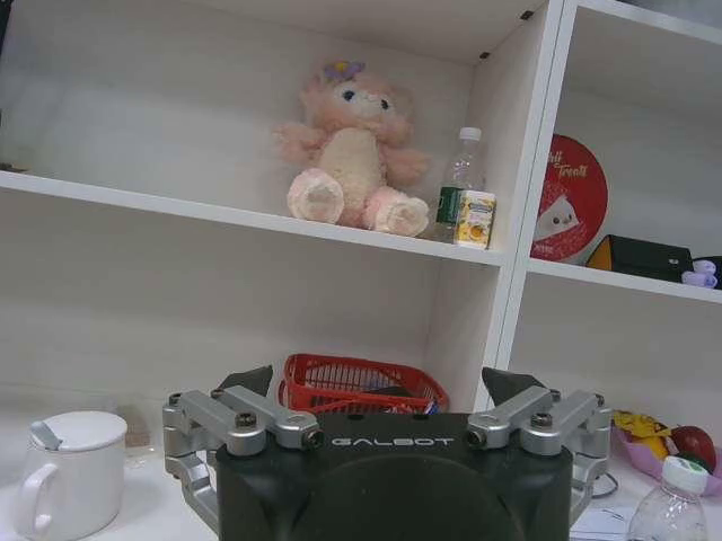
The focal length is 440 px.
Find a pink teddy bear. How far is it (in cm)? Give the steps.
Position in the image: (351, 152)
Opposite edges: (281, 149), (412, 149)
Span in pixels = 412 − 281 = 131 px
True span ≈ 20.2 cm
Depth = focal length × true span ÷ span in pixels = 440 × 20.2 ÷ 131 = 67.8 cm
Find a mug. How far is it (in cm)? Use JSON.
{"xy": [71, 475], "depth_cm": 41.5}
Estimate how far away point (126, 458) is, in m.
0.564
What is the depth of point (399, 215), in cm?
59.0
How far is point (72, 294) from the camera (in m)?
0.734
